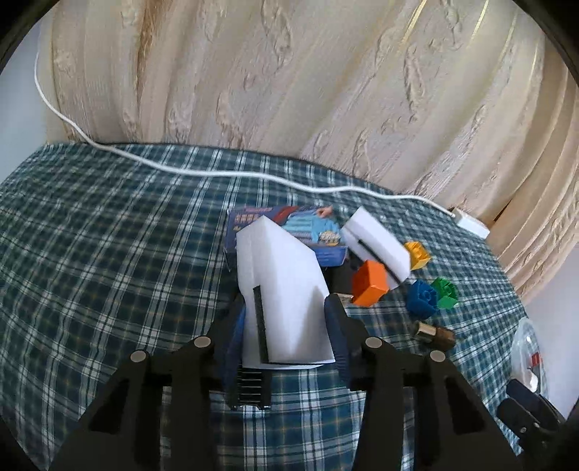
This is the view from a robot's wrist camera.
Operator: Depth ordering question: point 381,140 in front of point 441,397 relative to the camera?
Robot: nope
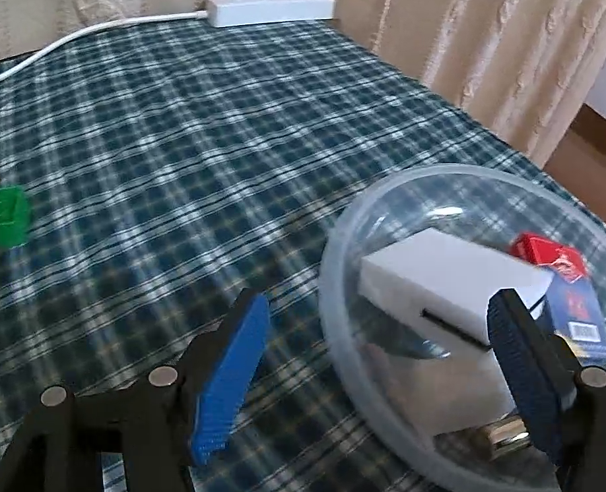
Operator: Depth ordering question: point 199,123 in front of point 278,221 relative to the camera?
Robot: nope
